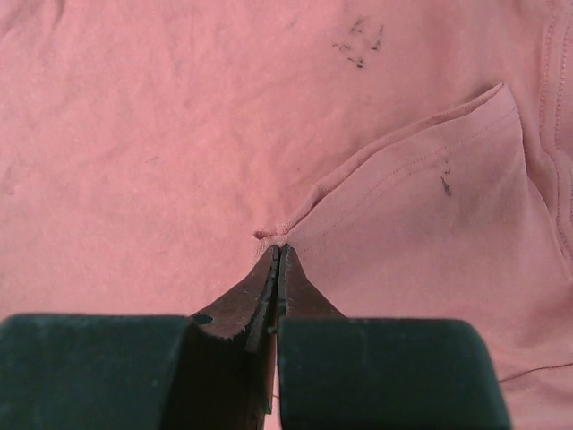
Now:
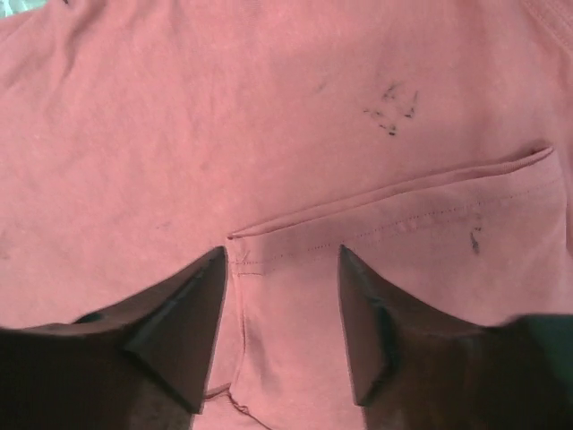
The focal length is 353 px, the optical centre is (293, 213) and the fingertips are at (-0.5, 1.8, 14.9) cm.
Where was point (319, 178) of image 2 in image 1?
[293, 111]
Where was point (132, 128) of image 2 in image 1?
[120, 69]
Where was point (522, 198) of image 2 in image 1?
[482, 135]
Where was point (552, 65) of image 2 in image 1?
out of view
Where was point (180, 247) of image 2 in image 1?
[167, 179]
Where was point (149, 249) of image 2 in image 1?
[139, 182]
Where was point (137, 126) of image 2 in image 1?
[124, 67]
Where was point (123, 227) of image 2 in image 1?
[115, 162]
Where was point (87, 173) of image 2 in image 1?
[80, 112]
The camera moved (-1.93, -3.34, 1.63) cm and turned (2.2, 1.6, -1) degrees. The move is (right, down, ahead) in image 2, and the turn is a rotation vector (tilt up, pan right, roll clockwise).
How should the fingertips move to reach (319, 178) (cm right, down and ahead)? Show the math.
In image 1: (293, 111)
Lens distortion: small
Corrected for the turn = (293, 111) rotated by (-2.2, -1.6, 1) degrees = (285, 125)
Parallax in y = 125 - 178 = -53 px
Pixels from centre = 125 - 213 = -88 px
Depth = (focal length * move down - pixels from centre * move ahead) / parallax = (353 * (-3.34) - (-88) * 1.63) / (-53) = (-1179.02 - (-143.44)) / (-53) = -1035.58 / (-53) = 19.5 cm
Right of the camera = (x - centre x) * depth / focal length = (319 - 293) * 19.5 / 353 = 1.4 cm
Down from the camera = (y - centre y) * depth / focal length = (178 - 213) * 19.5 / 353 = -1.9 cm
Offset = (right, down, depth) - fingertips = (1.4, -1.9, 19.5) - (-0.5, 1.8, 14.9) = (1.9, -3.7, 4.6) cm
Would closing now pinch that exact spot? no
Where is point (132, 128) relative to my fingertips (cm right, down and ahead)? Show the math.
In image 1: (120, 69)
Lens distortion: small
Corrected for the turn = (120, 69) rotated by (-2.2, -1.6, 1) degrees = (113, 80)
Parallax in y = 80 - 128 = -48 px
Pixels from centre = 80 - 213 = -133 px
Depth = (focal length * move down - pixels from centre * move ahead) / parallax = (353 * (-3.34) - (-133) * 1.63) / (-48) = (-1179.02 - (-216.79)) / (-48) = -962.23 / (-48) = 20.0 cm
Right of the camera = (x - centre x) * depth / focal length = (132 - 293) * 20.0 / 353 = -9.1 cm
Down from the camera = (y - centre y) * depth / focal length = (128 - 213) * 20.0 / 353 = -4.8 cm
Offset = (right, down, depth) - fingertips = (-9.1, -4.8, 20.0) - (-0.5, 1.8, 14.9) = (-8.6, -6.6, 5.1) cm
Would closing now pinch that exact spot? no
